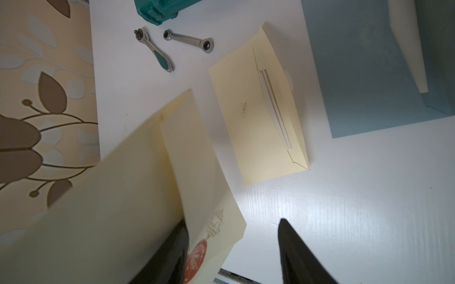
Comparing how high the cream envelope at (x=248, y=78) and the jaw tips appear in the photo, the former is higher.
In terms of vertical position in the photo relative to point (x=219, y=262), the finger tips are further up.
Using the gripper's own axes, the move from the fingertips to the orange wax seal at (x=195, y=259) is 2.5cm to the left, 2.7cm down and 0.1cm back.
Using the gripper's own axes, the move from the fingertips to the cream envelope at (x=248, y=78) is 2.8cm to the right, 5.3cm up and 22.8cm forward.
